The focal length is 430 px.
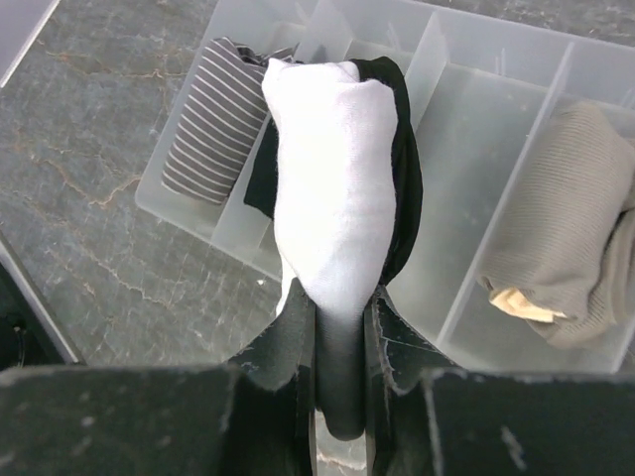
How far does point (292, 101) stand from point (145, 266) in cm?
27.7

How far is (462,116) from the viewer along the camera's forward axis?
0.872ft

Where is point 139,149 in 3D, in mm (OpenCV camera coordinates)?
(-151, -76, 376)

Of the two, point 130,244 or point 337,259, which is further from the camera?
point 130,244

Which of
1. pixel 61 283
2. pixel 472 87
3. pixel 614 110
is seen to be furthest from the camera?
pixel 61 283

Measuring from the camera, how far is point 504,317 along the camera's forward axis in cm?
24.1

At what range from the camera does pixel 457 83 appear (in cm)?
27.0

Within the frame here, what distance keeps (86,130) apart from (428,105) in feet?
1.022

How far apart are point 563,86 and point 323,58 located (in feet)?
0.484

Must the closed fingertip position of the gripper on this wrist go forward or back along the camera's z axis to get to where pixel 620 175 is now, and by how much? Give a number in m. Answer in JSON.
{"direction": "forward", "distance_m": 0.027}

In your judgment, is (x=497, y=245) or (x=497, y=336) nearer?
(x=497, y=245)

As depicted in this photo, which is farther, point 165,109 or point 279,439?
point 165,109

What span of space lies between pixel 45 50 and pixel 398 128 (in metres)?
0.452

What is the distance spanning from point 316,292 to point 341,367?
2.1 centimetres

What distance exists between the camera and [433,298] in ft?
0.851

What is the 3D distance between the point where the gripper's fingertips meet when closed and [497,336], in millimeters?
138

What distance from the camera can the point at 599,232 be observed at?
17.8 cm

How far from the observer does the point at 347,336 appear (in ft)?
0.371

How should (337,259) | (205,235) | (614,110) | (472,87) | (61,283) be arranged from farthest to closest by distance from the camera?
(61,283)
(205,235)
(472,87)
(614,110)
(337,259)

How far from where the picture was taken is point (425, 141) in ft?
0.899

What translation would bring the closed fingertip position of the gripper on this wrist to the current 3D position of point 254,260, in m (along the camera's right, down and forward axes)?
(-0.054, -0.001, 0.162)

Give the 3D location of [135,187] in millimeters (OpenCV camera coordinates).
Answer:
(-152, -42, 372)

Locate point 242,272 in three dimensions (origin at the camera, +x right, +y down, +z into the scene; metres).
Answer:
(-0.054, 0.025, 0.318)

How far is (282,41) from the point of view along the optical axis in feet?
1.084

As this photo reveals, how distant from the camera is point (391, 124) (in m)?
0.119

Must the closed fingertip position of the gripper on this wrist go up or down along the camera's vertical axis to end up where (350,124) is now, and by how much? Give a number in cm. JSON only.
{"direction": "up", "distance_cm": 4.7}

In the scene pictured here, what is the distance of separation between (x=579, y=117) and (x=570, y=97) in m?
0.069
